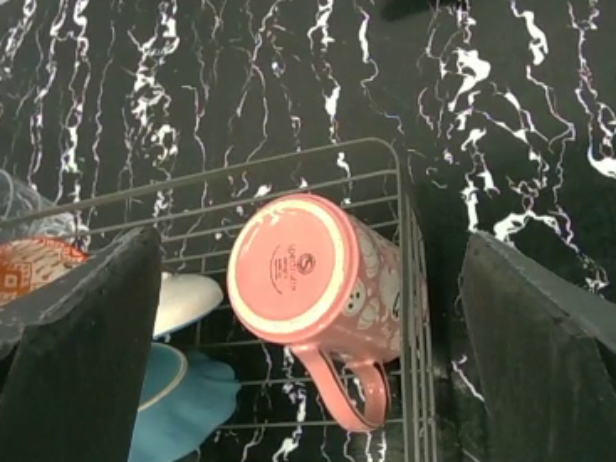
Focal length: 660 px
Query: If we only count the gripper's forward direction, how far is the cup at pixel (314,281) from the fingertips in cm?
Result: Roughly 10.0 cm ahead of the tips.
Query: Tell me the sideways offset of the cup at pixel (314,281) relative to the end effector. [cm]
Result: Just about 0.3 cm to the right.
